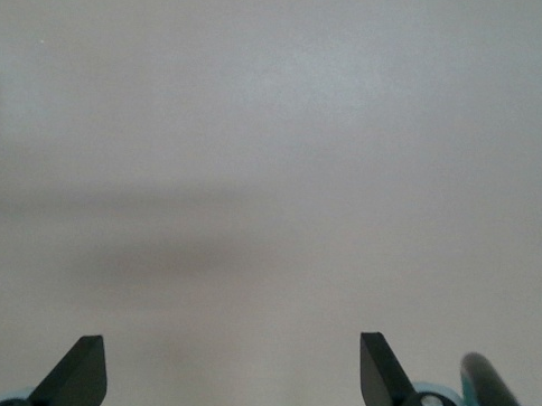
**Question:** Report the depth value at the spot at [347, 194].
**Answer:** about 25.5 inches

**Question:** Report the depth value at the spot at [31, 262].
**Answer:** about 25.7 inches

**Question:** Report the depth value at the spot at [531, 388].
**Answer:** about 28.0 inches

